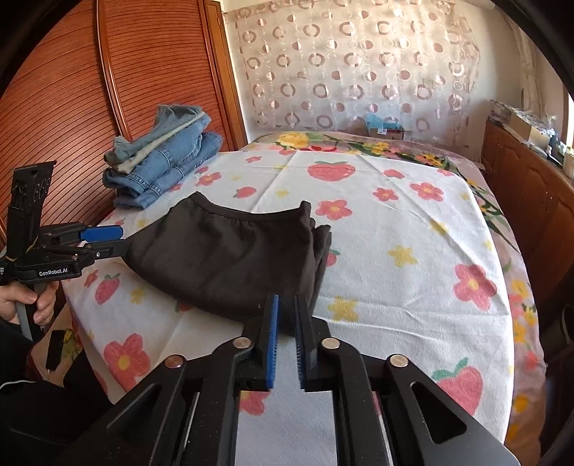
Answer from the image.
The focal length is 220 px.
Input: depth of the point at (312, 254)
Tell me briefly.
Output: 18.6 centimetres.
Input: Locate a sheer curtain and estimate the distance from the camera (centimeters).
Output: (352, 68), 139.5 centimetres
